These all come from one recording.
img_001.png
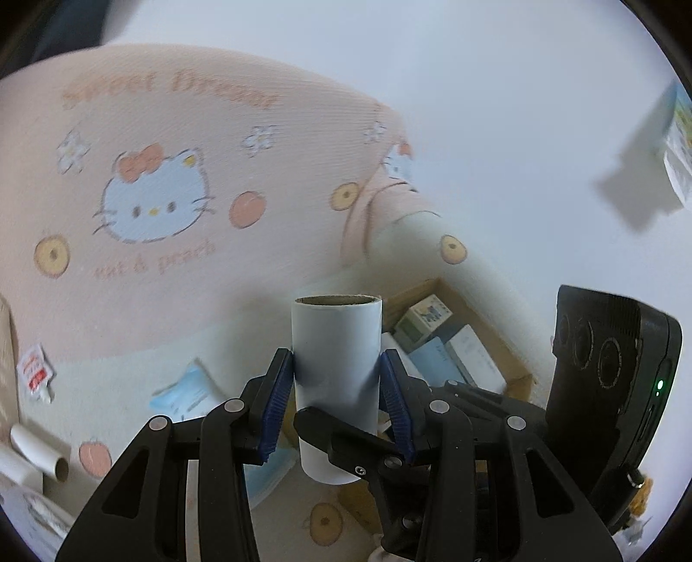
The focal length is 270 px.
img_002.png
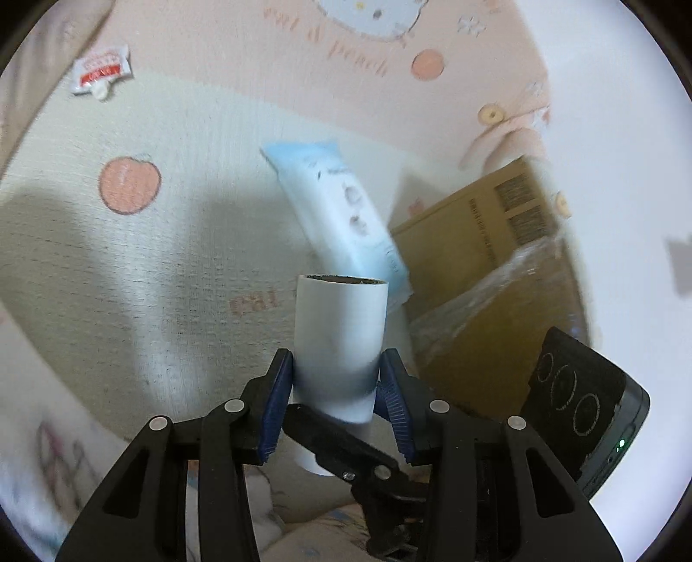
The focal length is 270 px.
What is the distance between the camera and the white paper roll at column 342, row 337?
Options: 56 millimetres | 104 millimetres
104 millimetres
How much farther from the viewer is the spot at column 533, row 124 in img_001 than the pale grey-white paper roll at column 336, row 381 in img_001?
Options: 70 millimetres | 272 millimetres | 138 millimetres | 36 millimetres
272 millimetres
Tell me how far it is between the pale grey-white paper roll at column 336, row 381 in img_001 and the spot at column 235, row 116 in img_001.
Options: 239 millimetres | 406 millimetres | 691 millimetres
406 millimetres
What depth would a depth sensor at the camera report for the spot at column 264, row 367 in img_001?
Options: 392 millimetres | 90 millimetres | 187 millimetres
392 millimetres
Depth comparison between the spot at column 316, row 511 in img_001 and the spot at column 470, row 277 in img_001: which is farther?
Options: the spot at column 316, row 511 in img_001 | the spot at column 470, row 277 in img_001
the spot at column 470, row 277 in img_001
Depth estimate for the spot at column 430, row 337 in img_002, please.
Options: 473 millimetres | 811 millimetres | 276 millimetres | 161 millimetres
276 millimetres
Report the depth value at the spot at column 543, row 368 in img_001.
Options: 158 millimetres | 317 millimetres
317 millimetres
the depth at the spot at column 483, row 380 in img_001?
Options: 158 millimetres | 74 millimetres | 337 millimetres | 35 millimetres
337 millimetres
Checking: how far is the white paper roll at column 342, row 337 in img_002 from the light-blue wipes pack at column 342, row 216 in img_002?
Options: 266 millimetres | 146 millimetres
146 millimetres
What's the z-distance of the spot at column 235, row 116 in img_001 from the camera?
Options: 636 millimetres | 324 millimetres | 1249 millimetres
324 millimetres
